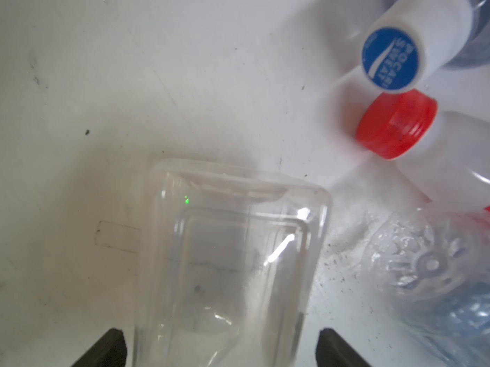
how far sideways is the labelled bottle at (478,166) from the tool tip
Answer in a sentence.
I'd say 113 millimeters to the right.
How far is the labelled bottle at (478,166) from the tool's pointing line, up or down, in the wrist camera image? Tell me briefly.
57 millimeters up.
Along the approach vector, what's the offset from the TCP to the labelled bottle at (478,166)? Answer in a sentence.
That'd be 38 millimeters.
